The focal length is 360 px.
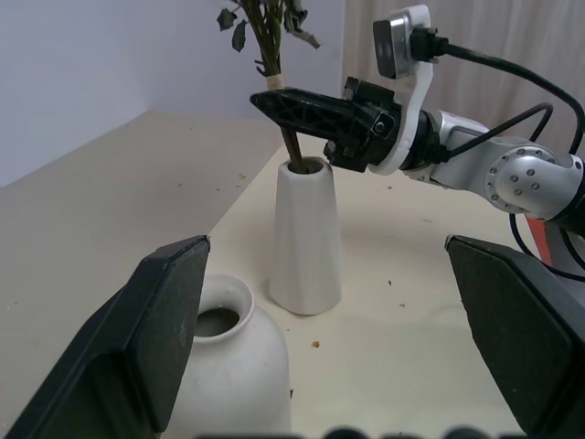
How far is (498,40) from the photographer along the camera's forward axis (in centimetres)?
87.9

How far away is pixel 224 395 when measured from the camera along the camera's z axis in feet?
0.566

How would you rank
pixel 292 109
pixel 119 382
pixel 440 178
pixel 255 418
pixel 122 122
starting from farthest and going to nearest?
pixel 122 122, pixel 440 178, pixel 292 109, pixel 255 418, pixel 119 382

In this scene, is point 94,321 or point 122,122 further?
point 122,122

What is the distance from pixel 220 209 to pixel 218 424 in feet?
1.159

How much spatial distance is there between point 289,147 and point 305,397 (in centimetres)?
19.3

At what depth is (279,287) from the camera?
0.339m

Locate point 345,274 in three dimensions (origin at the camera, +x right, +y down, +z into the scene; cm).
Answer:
(5.6, 5.8, 38.8)

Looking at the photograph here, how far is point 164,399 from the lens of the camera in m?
0.070

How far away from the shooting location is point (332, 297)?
0.339 meters

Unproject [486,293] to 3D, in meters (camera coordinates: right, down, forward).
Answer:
(0.045, 0.017, 0.083)

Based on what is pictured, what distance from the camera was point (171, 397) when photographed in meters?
0.074

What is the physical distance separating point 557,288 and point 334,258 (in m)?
0.251

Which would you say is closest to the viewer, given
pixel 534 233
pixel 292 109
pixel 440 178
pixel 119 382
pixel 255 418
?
pixel 119 382

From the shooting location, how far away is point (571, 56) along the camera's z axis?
2.810 ft

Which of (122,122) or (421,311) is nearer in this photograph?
(421,311)

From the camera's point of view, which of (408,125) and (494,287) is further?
(408,125)

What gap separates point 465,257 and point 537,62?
41.02 inches

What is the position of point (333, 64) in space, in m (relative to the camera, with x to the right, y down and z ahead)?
(0.101, -0.395, 0.906)

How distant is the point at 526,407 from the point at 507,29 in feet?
3.461

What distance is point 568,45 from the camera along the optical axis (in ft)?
2.793

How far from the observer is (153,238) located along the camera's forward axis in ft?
1.492

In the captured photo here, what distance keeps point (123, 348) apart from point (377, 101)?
0.825 feet
